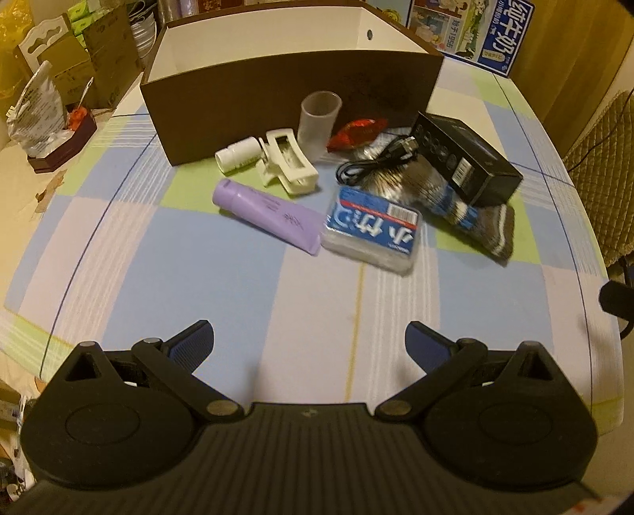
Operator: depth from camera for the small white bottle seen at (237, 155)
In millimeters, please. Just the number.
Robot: 304
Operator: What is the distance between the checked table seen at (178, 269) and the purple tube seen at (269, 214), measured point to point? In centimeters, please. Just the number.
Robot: 9.9
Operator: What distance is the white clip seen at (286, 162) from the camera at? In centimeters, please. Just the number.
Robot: 29.3
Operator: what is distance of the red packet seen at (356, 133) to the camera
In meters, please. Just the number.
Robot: 0.294
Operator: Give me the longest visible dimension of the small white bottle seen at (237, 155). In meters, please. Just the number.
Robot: 0.051
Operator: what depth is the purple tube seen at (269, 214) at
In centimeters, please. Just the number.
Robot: 26.7
